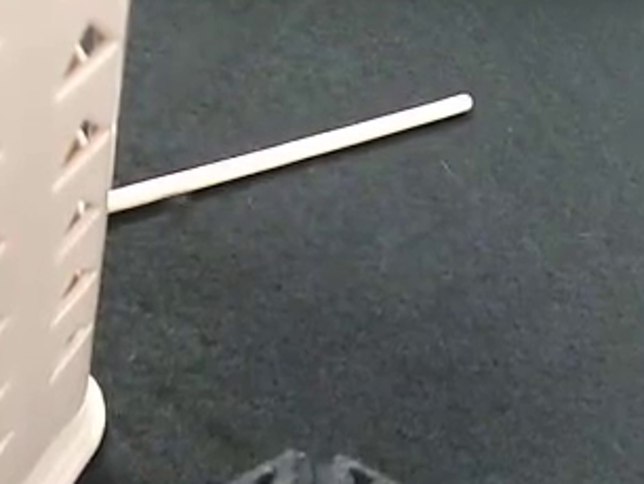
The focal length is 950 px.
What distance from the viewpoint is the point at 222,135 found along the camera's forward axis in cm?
28.3

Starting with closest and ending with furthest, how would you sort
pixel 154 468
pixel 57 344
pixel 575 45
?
pixel 57 344, pixel 154 468, pixel 575 45

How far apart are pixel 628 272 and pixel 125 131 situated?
0.153 metres

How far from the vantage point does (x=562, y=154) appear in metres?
0.317

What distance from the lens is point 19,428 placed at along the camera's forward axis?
0.164m

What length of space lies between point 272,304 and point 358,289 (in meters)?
0.025

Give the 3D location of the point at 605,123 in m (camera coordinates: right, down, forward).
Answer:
(0.100, -0.042, 0.335)

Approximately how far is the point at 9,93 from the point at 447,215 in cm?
18.7

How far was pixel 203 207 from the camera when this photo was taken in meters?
0.262

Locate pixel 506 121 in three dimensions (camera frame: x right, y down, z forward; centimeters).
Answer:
(6.2, -4.1, 32.2)

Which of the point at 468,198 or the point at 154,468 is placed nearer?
the point at 154,468

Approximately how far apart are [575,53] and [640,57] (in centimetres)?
2.9

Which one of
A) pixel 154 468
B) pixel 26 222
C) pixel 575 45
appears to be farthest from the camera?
pixel 575 45

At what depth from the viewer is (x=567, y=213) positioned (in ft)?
0.975

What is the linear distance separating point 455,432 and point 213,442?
0.196 feet

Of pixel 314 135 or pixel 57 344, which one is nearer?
pixel 57 344

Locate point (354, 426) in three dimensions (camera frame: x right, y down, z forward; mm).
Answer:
(8, 44, 225)

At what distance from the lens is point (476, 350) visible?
0.251 m

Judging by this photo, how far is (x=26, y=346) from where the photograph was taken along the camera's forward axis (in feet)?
0.491

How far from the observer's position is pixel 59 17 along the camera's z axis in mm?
115

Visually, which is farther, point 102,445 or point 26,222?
point 102,445

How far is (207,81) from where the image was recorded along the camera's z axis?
298 millimetres

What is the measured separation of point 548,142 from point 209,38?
0.379ft
